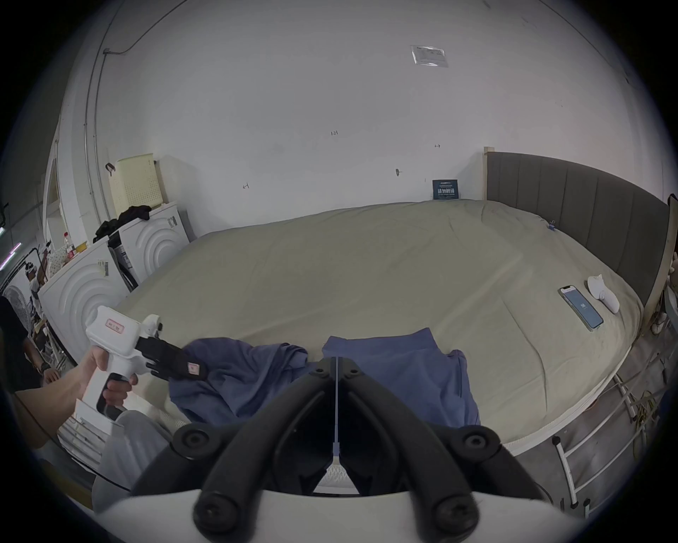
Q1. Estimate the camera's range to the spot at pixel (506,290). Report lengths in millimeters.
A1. 334 millimeters

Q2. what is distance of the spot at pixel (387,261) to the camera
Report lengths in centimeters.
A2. 51.2 centimeters

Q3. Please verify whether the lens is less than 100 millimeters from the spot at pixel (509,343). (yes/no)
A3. no

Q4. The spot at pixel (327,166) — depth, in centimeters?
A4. 109.7 centimeters

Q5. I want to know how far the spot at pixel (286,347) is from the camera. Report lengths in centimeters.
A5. 25.8 centimeters

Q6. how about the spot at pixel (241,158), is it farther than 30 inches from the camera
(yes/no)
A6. yes

